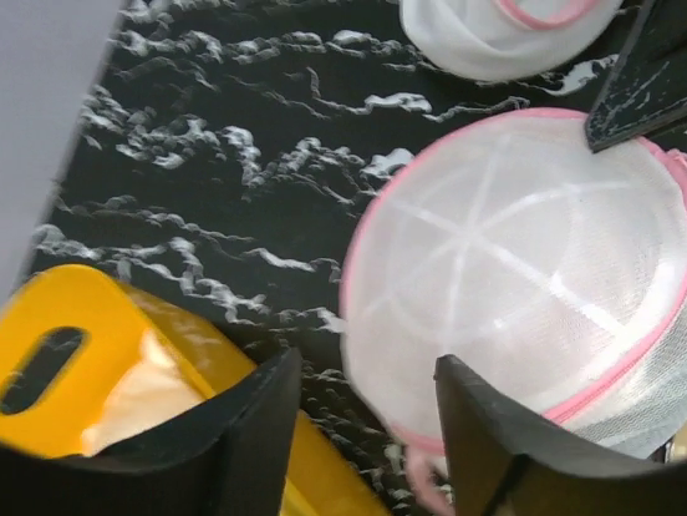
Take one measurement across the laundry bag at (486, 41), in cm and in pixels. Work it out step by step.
Real size ≈ 12.2 cm
Edges: (411, 41), (594, 41)
Apparent size = 594 - 411 = 183 px
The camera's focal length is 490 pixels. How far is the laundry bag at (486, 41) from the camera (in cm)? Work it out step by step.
Distance from the camera = focal length · real size / apparent size = 490 · 12.2 / 183 = 32.7 cm
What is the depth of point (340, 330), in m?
0.35
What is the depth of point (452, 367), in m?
0.12
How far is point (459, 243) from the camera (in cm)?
21.3
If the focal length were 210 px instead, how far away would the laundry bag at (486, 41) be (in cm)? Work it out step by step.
Distance from the camera = focal length · real size / apparent size = 210 · 12.2 / 183 = 14.0 cm
